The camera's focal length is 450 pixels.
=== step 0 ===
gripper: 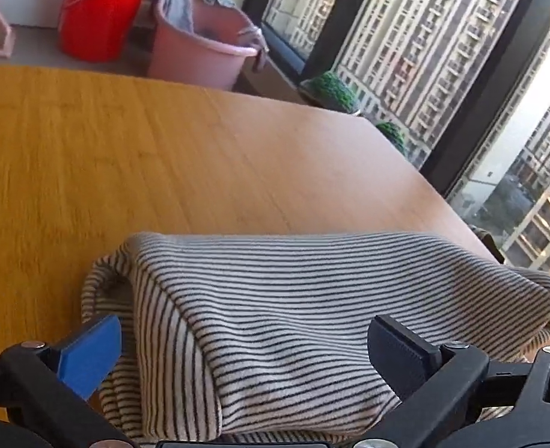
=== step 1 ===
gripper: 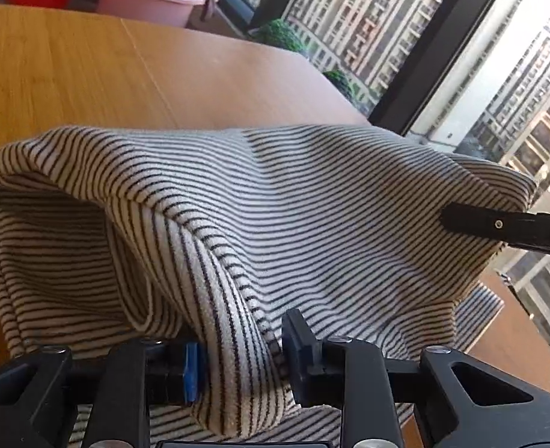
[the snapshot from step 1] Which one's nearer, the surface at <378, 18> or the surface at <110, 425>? the surface at <110, 425>
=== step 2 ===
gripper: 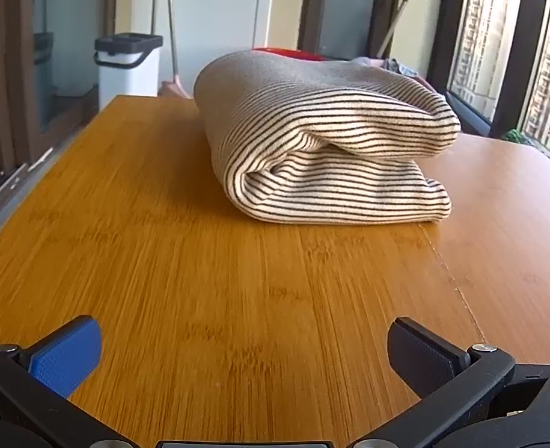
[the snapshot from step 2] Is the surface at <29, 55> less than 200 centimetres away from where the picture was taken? yes
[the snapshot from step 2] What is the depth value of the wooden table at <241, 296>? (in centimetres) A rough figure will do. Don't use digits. twenty-two centimetres
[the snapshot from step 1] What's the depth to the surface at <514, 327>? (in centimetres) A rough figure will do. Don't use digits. thirty-six centimetres
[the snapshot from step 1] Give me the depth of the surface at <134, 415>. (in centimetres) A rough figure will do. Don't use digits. seven centimetres
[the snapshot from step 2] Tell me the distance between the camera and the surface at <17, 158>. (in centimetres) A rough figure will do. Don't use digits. one hundred twenty centimetres
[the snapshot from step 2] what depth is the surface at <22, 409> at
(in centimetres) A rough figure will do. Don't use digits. six centimetres
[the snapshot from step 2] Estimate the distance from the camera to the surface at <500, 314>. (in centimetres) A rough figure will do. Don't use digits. twenty-three centimetres
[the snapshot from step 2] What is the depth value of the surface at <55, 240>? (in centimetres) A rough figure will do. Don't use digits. twenty-three centimetres
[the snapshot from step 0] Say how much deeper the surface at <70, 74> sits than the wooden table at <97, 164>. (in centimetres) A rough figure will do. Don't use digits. nine centimetres
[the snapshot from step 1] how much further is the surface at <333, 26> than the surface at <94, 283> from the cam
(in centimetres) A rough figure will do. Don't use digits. one hundred fifteen centimetres
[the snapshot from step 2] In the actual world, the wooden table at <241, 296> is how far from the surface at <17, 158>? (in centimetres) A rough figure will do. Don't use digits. one hundred twenty-seven centimetres
